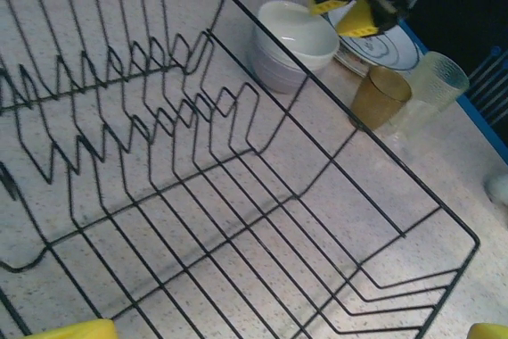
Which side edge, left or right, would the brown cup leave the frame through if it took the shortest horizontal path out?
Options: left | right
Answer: right
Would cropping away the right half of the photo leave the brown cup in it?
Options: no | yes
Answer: no
